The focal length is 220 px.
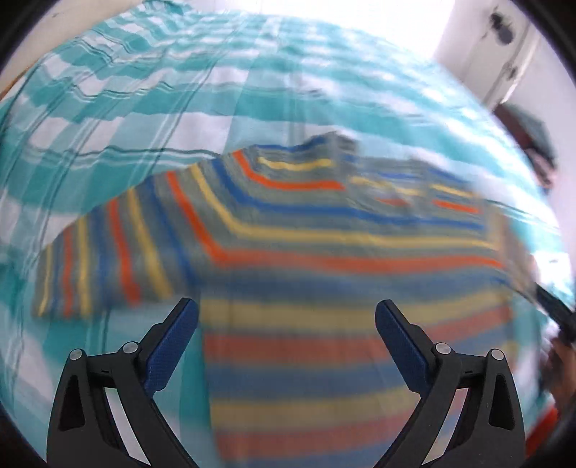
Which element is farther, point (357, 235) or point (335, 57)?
point (335, 57)

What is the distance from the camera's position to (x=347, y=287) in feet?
0.60

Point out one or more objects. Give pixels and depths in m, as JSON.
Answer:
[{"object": "teal checked sheet", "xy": [144, 108], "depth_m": 0.256}, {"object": "striped sweater", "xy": [324, 288], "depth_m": 0.180}]

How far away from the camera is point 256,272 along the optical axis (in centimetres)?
18.0

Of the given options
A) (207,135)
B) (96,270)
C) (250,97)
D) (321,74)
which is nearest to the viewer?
(96,270)

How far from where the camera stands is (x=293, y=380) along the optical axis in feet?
0.46

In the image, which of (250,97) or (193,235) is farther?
(250,97)

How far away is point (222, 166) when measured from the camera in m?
0.23

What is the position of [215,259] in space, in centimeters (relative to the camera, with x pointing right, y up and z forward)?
(-5.8, -1.7, 18.0)

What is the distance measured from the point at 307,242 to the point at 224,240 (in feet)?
0.24

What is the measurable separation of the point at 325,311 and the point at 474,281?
0.660ft

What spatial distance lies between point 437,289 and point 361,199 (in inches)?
5.07

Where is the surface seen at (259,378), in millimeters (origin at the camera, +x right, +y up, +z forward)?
(-19, -102, 139)

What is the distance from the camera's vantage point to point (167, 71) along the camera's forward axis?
0.32 m

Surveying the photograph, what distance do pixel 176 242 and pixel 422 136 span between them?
0.40m

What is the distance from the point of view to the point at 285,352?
0.496 ft

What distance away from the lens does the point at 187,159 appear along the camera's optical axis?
0.746 ft

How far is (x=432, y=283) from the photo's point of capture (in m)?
0.19
